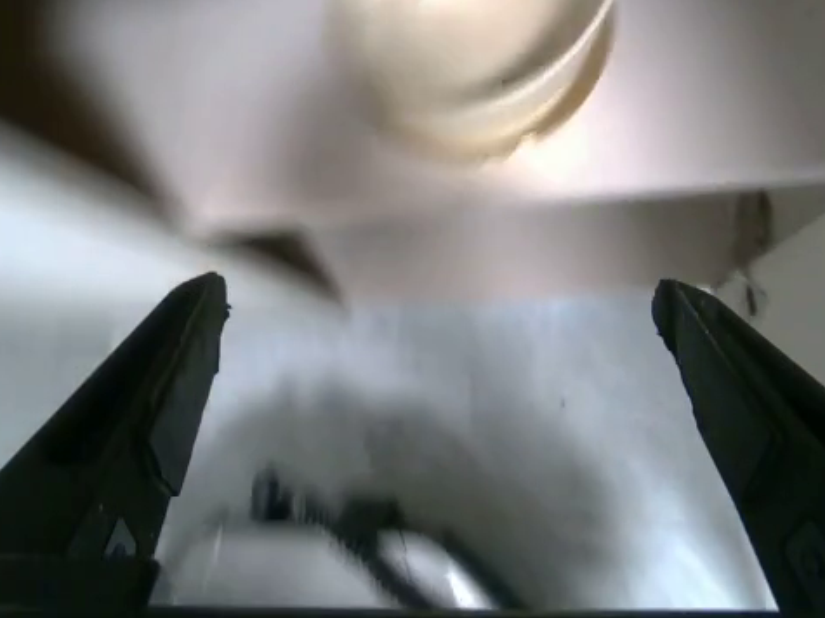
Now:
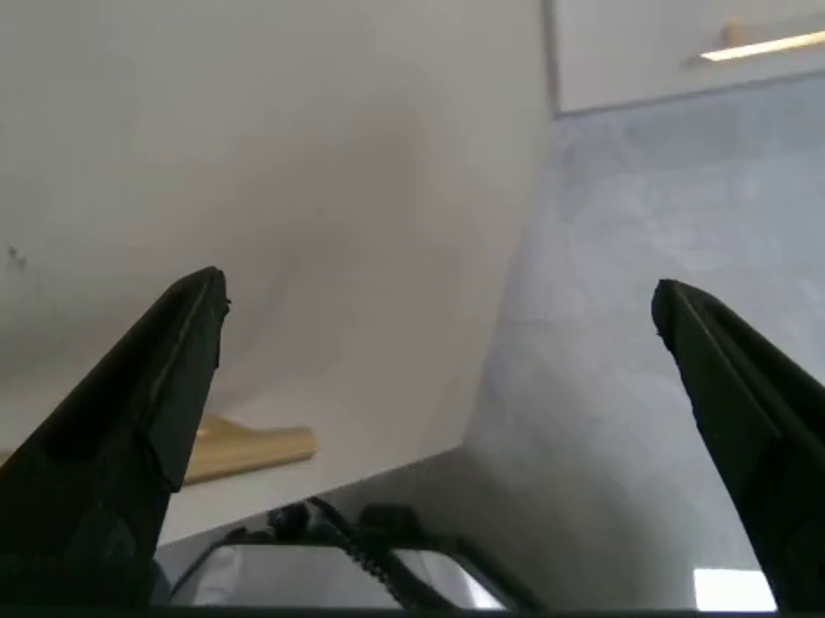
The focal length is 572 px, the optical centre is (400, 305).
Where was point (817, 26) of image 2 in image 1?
out of view
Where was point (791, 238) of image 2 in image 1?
out of view
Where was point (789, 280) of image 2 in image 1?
out of view
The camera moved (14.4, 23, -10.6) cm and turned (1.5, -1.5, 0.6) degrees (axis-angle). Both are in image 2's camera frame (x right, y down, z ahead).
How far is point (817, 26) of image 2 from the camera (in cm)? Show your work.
Match in image 1: out of view, so can't triangulate
Depth ≈ 48.6 cm
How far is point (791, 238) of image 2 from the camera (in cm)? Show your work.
Match in image 1: out of view, so can't triangulate
Depth ≈ 63.4 cm
